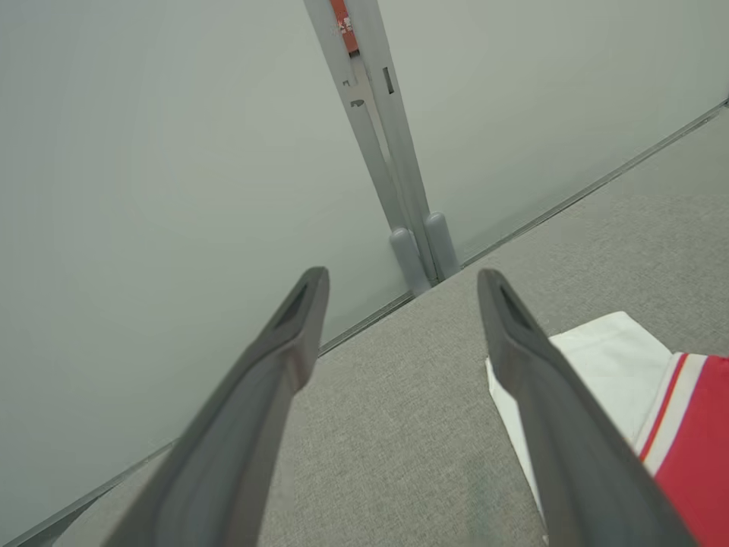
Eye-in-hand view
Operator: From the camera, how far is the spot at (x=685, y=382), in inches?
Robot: Around 9.2 in
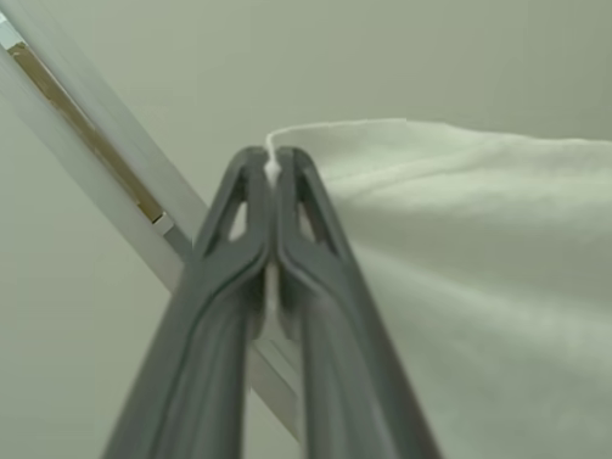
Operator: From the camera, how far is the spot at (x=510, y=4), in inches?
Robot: Around 35.3 in
